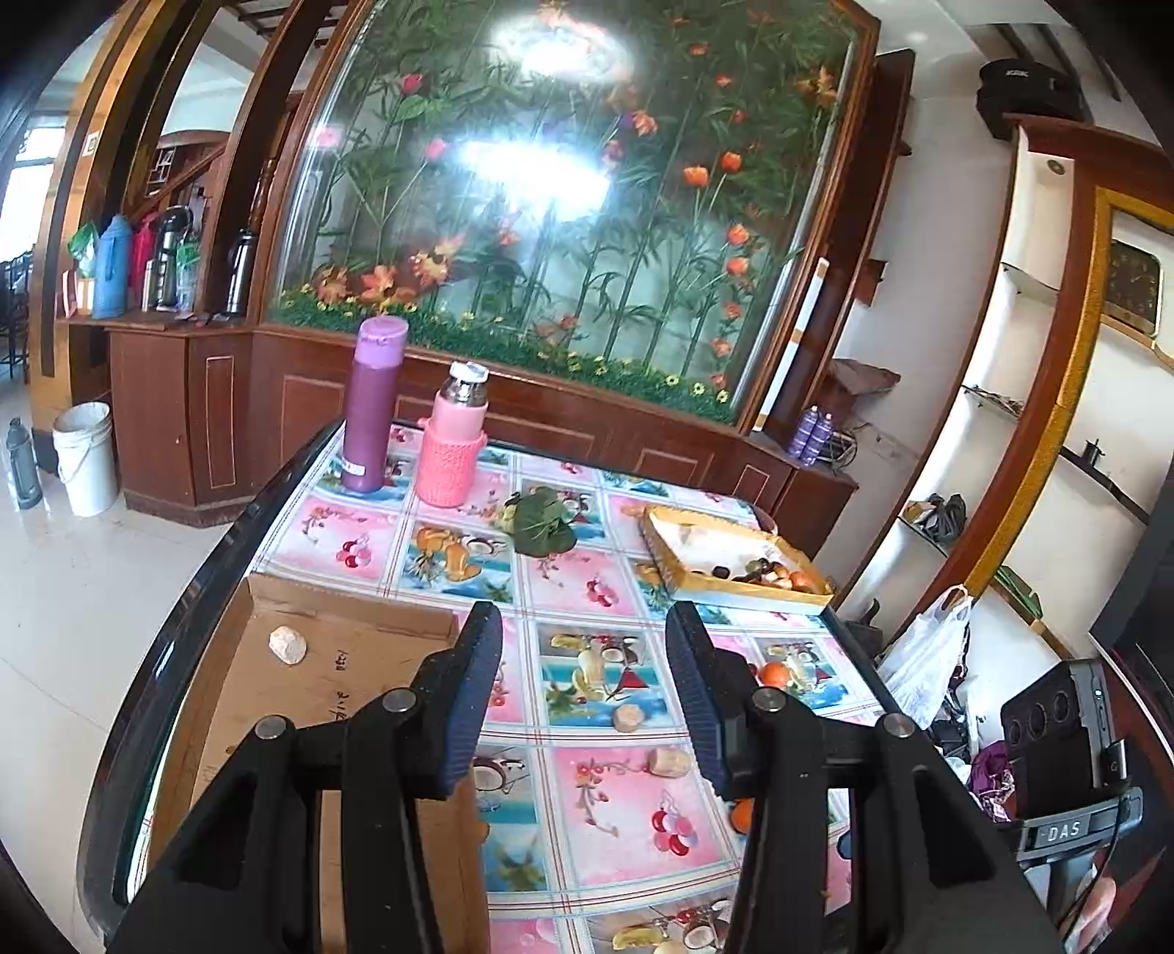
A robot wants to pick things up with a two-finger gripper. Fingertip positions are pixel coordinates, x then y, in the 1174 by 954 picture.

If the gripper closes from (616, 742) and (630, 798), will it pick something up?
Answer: No

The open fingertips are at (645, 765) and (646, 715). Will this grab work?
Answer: No

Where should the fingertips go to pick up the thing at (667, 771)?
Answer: [[664, 795], [665, 743]]

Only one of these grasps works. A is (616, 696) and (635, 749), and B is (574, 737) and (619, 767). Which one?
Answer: A

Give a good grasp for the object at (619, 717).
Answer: [[605, 708], [646, 735]]

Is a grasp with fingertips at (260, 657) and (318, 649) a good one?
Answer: Yes

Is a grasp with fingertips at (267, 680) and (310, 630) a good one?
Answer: Yes

